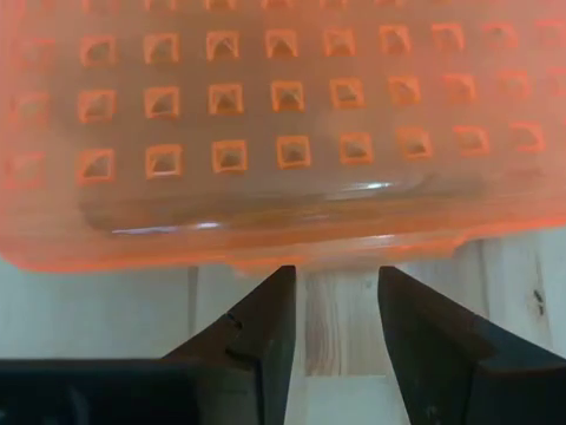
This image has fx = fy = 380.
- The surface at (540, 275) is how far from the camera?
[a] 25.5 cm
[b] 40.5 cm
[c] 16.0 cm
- c
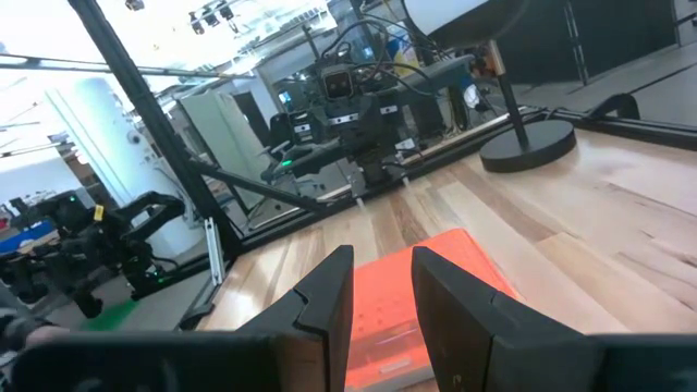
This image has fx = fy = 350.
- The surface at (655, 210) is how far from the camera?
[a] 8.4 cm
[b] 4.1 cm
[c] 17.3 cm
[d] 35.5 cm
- d
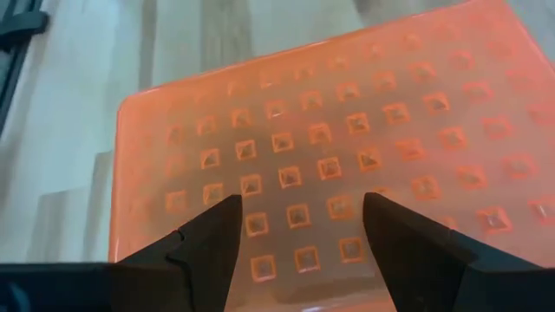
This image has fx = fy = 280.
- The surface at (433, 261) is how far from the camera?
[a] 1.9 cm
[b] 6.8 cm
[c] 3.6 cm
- b
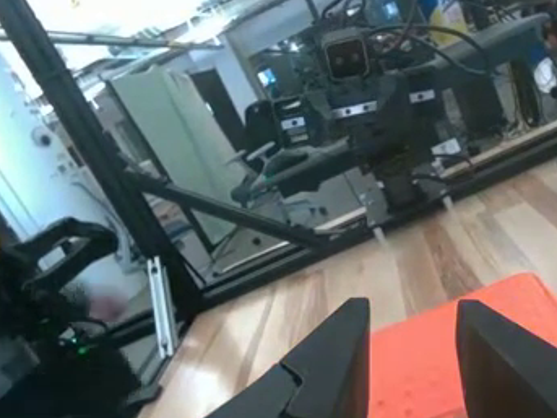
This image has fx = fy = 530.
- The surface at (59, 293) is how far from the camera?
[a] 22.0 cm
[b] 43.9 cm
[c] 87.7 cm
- c
